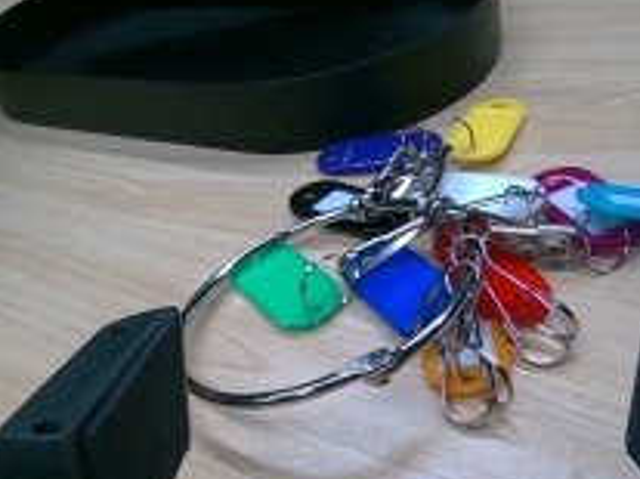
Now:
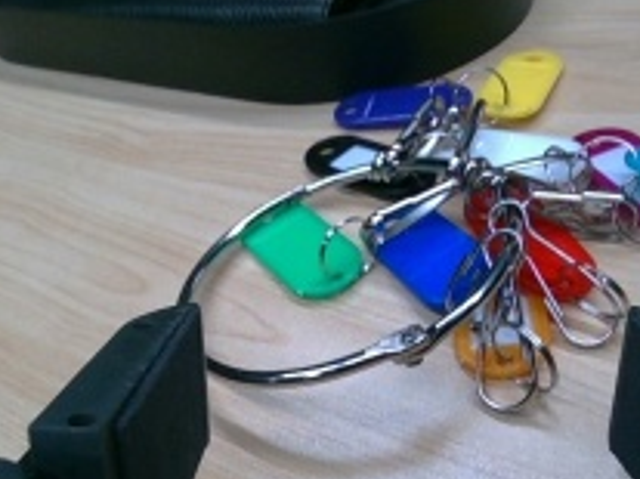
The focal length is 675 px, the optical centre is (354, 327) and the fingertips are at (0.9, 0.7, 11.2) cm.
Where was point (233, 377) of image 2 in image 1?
[220, 402]
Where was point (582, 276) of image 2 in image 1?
[537, 301]
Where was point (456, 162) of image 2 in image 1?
[423, 201]
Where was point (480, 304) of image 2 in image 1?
[442, 328]
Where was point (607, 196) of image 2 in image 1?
[561, 228]
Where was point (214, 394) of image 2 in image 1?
[202, 416]
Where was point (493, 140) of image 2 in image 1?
[461, 181]
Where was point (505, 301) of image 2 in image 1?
[466, 325]
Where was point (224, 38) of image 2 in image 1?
[215, 95]
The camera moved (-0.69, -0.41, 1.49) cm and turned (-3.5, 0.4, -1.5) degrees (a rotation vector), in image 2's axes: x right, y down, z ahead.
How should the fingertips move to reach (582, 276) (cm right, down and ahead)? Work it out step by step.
Match in image 1: (537, 301)
Lens distortion: small
Corrected for the turn = (537, 301) rotated by (3.5, -0.4, 1.5) degrees = (534, 264)
Shift in x = 534 - 582 = -48 px
Pixels from centre = 534 - 354 = 180 px
Depth = (focal length * move right - pixels from centre * move ahead) / shift = (675 * (-0.69) - 180 * 1.49) / (-48) = (-465.75 - 268.2) / (-48) = -733.95 / (-48) = 15.3 cm
Right of the camera = (x - centre x) * depth / focal length = (582 - 354) * 15.3 / 675 = 5.2 cm
Down from the camera = (y - centre y) * depth / focal length = (276 - 327) * 15.3 / 675 = -1.2 cm
Offset = (right, down, depth) - fingertips = (5.2, -1.2, 15.3) - (0.9, 0.7, 11.2) = (4.3, -1.9, 4.1) cm
Is that point where the fingertips would close? no
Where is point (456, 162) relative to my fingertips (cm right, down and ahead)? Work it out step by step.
Match in image 1: (423, 201)
Lens distortion: small
Corrected for the turn = (423, 201) rotated by (3.5, -0.4, 1.5) degrees = (423, 160)
Shift in x = 423 - 456 = -33 px
Pixels from centre = 423 - 354 = 69 px
Depth = (focal length * move right - pixels from centre * move ahead) / shift = (675 * (-0.69) - 69 * 1.49) / (-33) = (-465.75 - 102.81) / (-33) = -568.56 / (-33) = 17.2 cm
Right of the camera = (x - centre x) * depth / focal length = (456 - 354) * 17.2 / 675 = 2.6 cm
Down from the camera = (y - centre y) * depth / focal length = (162 - 327) * 17.2 / 675 = -4.2 cm
Offset = (right, down, depth) - fingertips = (2.6, -4.2, 17.2) - (0.9, 0.7, 11.2) = (1.7, -4.9, 6.0) cm
Is that point where the fingertips would close? no
